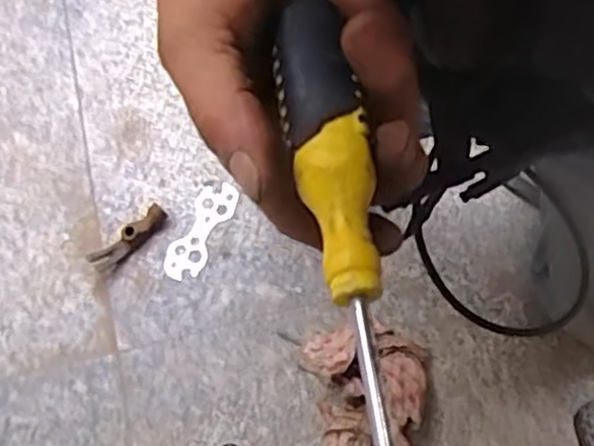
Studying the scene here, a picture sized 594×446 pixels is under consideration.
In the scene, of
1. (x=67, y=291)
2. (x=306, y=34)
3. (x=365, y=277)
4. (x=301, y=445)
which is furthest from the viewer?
(x=67, y=291)

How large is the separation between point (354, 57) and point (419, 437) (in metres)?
0.61

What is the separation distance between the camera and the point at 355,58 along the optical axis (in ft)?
0.73

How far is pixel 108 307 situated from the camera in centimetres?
83.2

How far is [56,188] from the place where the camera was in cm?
88.7

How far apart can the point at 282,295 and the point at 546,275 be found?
29.3cm

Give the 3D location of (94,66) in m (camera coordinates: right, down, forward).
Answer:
(-0.260, -0.202, 0.942)

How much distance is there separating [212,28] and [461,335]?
63.6 centimetres

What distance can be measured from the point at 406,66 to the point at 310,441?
2.001ft

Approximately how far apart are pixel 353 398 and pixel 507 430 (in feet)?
0.56

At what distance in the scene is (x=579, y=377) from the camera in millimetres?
771

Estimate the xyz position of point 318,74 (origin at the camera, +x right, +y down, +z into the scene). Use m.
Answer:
(0.007, -0.048, 0.230)

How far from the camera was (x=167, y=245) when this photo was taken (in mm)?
852

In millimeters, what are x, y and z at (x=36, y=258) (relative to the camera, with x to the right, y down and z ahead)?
(-303, 42, 855)

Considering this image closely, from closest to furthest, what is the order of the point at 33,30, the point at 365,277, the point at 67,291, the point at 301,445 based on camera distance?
the point at 365,277
the point at 301,445
the point at 67,291
the point at 33,30

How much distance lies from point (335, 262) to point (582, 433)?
54.5 centimetres

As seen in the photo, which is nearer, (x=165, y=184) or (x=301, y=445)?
(x=301, y=445)

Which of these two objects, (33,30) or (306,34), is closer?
(306,34)

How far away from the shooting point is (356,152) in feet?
0.71

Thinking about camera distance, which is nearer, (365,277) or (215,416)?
(365,277)

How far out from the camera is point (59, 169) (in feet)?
2.94

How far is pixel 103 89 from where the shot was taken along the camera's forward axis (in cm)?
93.1

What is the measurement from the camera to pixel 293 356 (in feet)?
2.60
